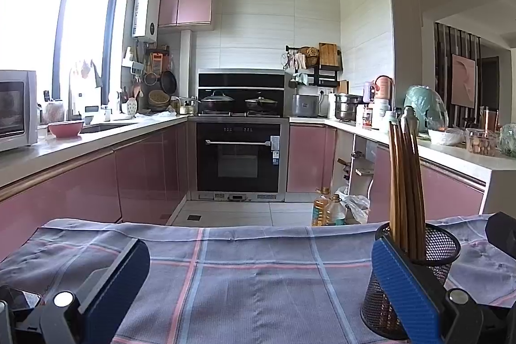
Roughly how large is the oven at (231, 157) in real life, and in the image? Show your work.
True size: about 89.6 cm
Edge pixels: (189, 157), (287, 159)
Size in pixels = sqrt((287 - 189)^2 + (159 - 157)^2) = 98 px
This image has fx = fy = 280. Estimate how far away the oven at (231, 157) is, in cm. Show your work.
Depth = focal length * true size / size in pixels = 280 * 89.6 / 98 = 256.0 cm
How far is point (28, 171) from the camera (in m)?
0.530
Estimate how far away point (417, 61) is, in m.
1.700
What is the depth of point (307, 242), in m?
0.405
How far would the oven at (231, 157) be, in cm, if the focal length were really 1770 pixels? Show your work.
Depth = focal length * true size / size in pixels = 1770 * 89.6 / 98 = 1618.3 cm
